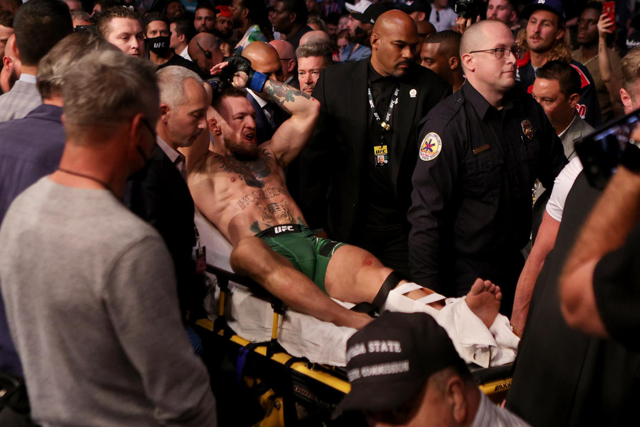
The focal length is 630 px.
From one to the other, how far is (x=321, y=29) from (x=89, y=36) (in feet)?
20.8

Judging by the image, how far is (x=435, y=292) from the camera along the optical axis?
3241 mm

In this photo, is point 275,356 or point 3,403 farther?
point 275,356

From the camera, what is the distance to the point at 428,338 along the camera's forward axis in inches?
57.6

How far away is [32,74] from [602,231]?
2495mm

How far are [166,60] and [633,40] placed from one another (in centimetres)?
500

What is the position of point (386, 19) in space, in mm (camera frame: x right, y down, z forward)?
(441, -1297, 4179)

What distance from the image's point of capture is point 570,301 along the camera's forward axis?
1.17 m

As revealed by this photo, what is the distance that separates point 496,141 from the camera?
3275mm

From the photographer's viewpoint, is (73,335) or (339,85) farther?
(339,85)

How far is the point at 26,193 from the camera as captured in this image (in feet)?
4.98

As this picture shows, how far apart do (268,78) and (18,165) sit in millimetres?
2398

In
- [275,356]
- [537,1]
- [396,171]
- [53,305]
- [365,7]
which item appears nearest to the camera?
[53,305]

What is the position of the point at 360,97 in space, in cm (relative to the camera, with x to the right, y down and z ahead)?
(27, -79, 425)

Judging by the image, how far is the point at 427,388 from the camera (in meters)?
1.42

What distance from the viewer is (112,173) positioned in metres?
1.50

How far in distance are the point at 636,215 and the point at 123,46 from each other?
373 centimetres

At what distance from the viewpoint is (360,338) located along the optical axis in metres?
1.51

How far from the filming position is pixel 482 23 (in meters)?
3.46

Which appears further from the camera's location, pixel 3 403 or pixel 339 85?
pixel 339 85

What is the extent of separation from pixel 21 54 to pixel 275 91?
5.87 ft

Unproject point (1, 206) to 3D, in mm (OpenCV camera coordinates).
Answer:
(-1042, -22, 2053)

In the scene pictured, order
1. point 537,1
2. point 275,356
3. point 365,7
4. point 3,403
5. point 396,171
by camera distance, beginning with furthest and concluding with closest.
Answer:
1. point 365,7
2. point 537,1
3. point 396,171
4. point 275,356
5. point 3,403
